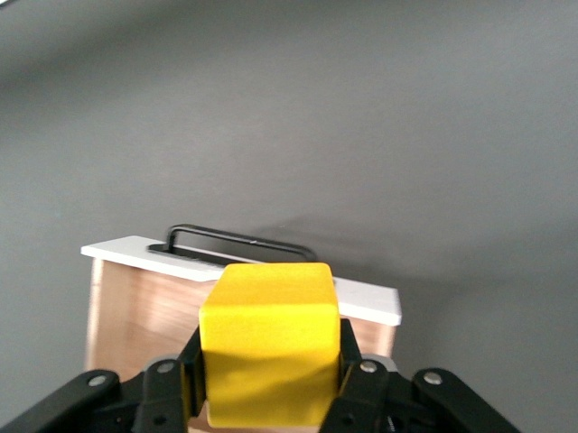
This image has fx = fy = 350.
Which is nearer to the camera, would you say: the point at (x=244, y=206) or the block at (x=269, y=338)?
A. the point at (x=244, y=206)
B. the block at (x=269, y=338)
B.
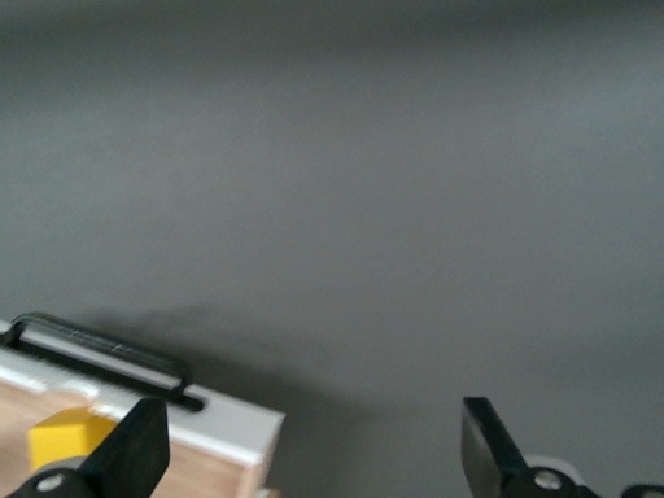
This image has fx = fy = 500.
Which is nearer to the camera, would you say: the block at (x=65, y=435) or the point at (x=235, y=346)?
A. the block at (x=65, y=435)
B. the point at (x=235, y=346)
A.
